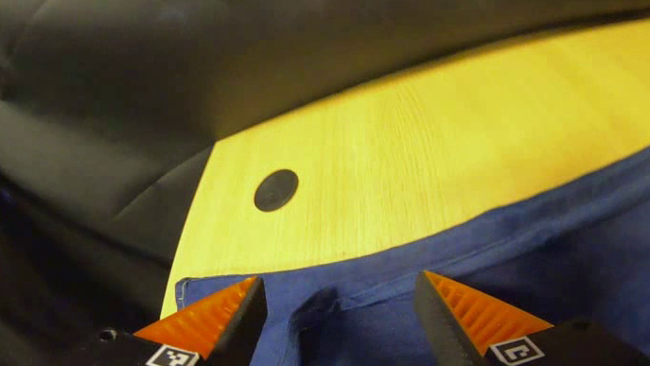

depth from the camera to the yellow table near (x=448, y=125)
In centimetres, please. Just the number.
24.1
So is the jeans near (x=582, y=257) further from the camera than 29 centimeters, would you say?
no
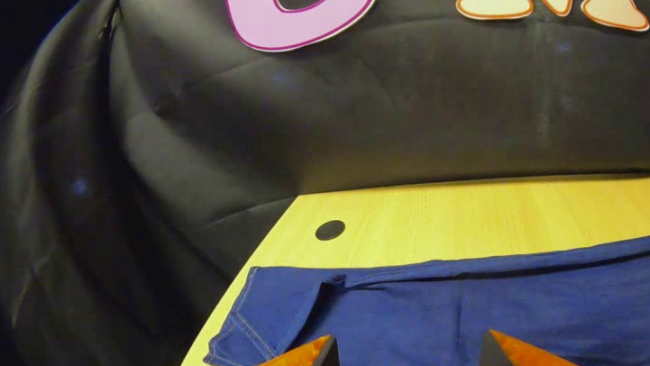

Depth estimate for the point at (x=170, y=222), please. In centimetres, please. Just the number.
57.3
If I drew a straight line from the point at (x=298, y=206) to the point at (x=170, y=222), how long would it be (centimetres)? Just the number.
31.7
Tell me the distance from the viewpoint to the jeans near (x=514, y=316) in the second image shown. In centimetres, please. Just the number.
18.3
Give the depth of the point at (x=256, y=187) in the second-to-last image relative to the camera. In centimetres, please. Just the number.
31.5
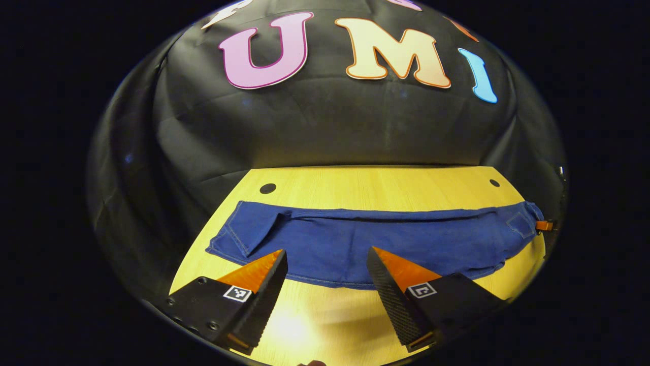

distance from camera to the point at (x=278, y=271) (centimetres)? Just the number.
10.9
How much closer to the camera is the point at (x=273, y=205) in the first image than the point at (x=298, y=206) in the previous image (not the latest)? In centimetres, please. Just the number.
20.7
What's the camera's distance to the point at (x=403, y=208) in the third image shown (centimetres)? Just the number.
30.8
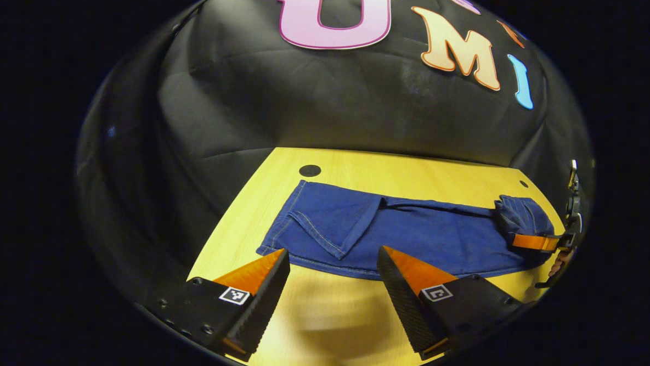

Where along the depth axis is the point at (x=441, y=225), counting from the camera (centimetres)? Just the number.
23.0
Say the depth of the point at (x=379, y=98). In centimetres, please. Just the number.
28.3
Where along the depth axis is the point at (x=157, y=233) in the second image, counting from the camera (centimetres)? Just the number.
55.5
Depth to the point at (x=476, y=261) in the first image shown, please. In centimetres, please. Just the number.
15.9
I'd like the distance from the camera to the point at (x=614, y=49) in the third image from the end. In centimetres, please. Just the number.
15.9
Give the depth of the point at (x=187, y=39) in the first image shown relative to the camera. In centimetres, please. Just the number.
28.4
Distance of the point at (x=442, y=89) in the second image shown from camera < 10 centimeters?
no
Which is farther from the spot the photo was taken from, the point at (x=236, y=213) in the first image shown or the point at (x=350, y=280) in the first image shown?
point at (x=236, y=213) in the first image shown
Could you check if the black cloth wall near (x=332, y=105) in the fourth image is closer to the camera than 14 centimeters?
no
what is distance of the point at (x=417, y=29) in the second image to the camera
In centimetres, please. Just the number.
25.6
